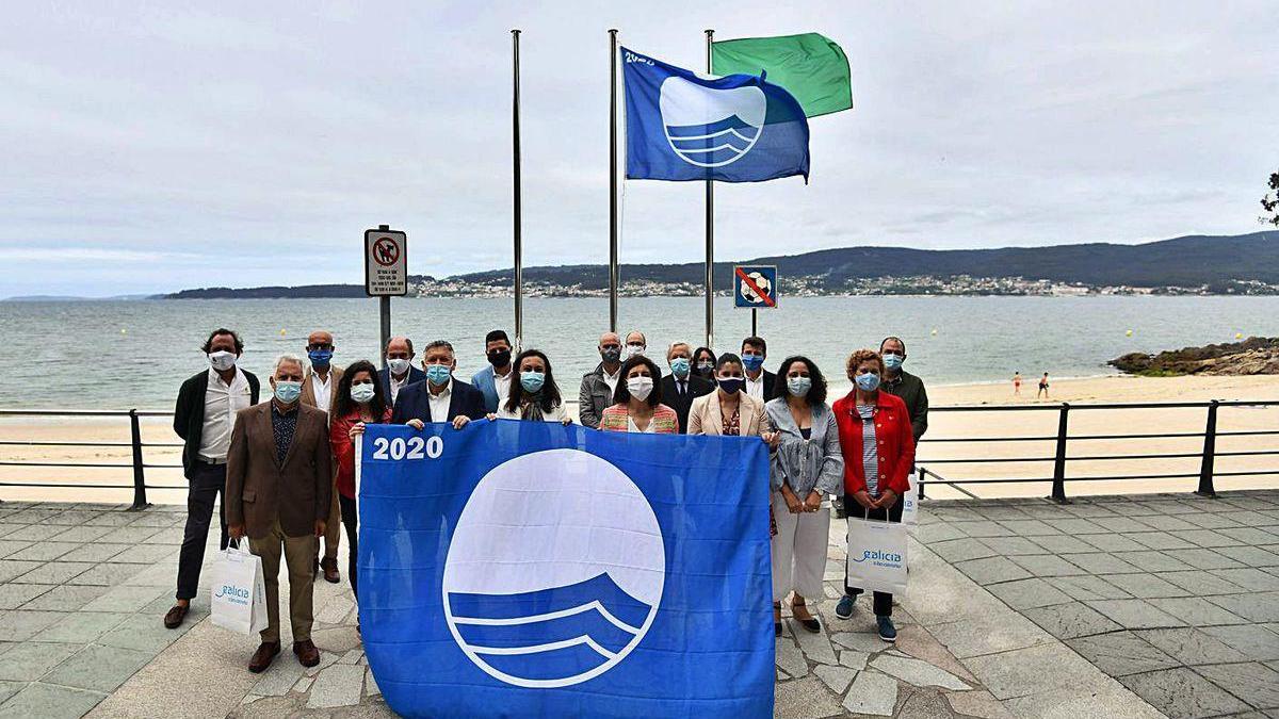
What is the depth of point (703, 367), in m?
6.883
